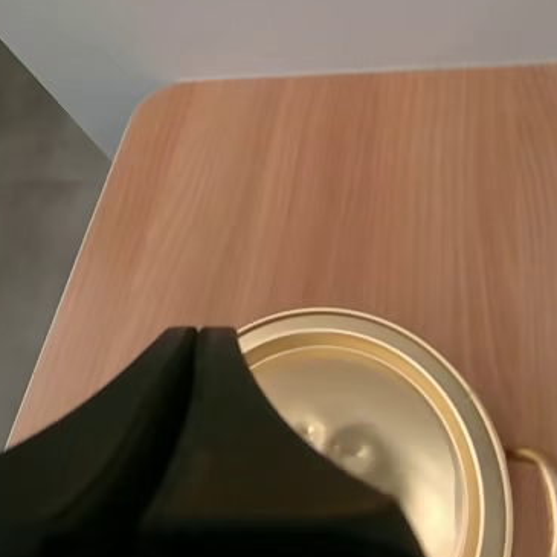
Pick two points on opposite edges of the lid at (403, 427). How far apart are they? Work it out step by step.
True size ≈ 14.3 cm
Endpoints: (286, 313), (511, 532)
Size in the image = √((511 − 286)² + (532 − 313)²) = 314 px
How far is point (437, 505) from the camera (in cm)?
28.0
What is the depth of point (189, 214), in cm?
46.8
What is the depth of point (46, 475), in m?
0.062
